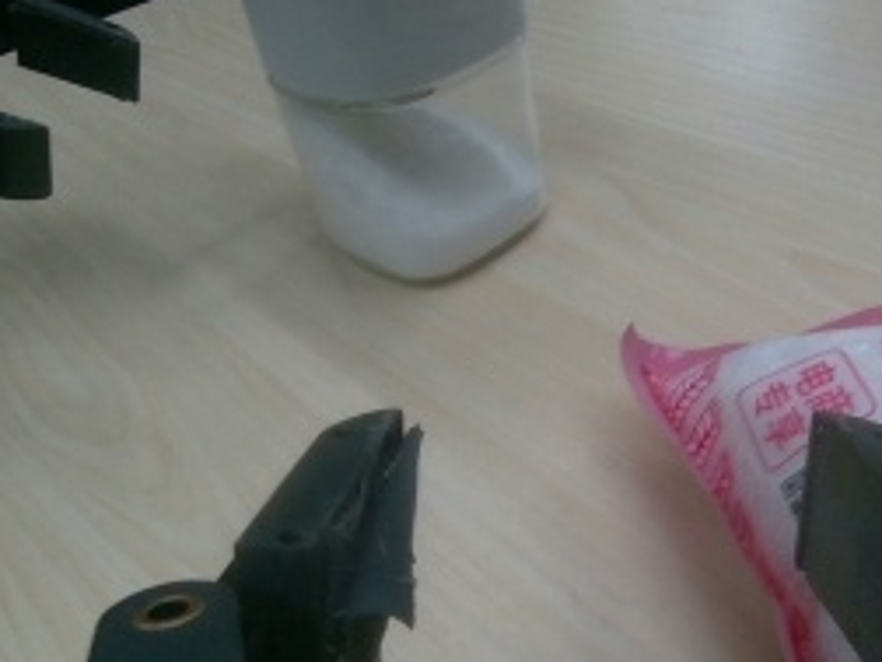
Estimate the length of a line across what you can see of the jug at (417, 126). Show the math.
True span ≈ 8.2 cm
Edges: (291, 139), (538, 115)
Span in the image = sqrt((538 - 291)^2 + (139 - 115)^2) = 248 px
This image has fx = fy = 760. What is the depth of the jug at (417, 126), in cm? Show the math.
Distance = focal length * true span / span in the image = 760 * 8.2 / 248 = 25.1 cm
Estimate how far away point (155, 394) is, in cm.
24.9
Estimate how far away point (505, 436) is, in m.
0.22
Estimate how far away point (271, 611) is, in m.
0.07
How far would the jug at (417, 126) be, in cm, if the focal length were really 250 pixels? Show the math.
Distance = focal length * true span / span in the image = 250 * 8.2 / 248 = 8.3 cm
